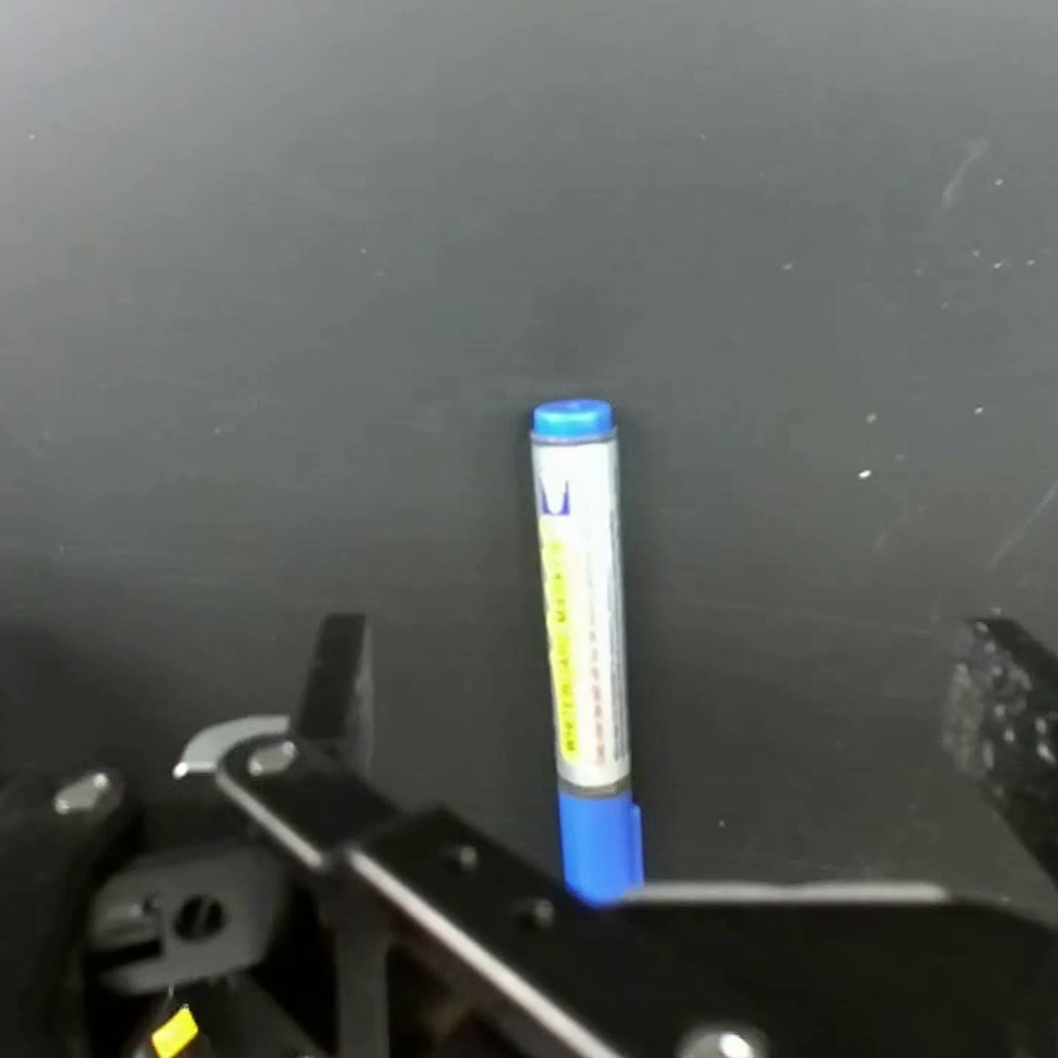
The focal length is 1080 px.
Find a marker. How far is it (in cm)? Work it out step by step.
Position in the image: (573, 423)
Opposite edges: (548, 654), (623, 649)
Span in pixels = sqrt((623 - 548)^2 + (654 - 649)^2) = 75 px
Actual span: about 1.7 cm
Depth = focal length * actual span / span in pixels = 1080 * 1.7 / 75 = 24.5 cm
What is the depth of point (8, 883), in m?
0.10
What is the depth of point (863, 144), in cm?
22.9
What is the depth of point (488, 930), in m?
0.08
